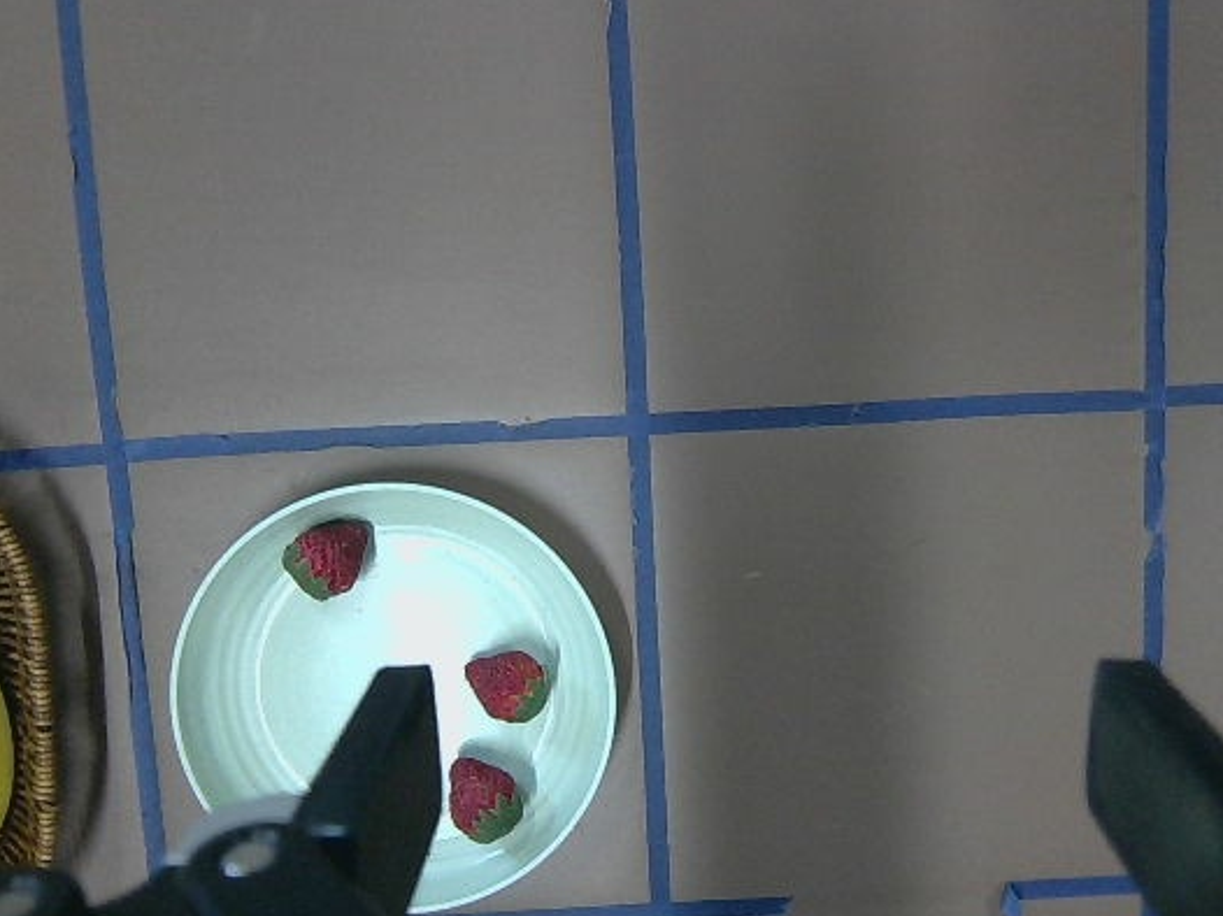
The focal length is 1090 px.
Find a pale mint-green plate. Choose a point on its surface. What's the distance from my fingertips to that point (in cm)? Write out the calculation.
Where the fingertips would meet: pixel (762, 694), depth ~ 15.9 cm
Pale mint-green plate: pixel (275, 666), depth ~ 50.3 cm
Ahead = object depth - fingertip depth = 50.3 - 15.9 = 34.4 cm
Right of the fingertips ~ -20.0 cm
Down from the fingertips ~ 7.0 cm
Distance = sqrt(ahead**2 + right**2 + down**2) = sqrt(34.4**2 + (-20.0)**2 + 7.0**2) = 40.4 cm
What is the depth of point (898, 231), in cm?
48.9
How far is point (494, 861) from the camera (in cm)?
50.5
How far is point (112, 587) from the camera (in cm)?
50.1
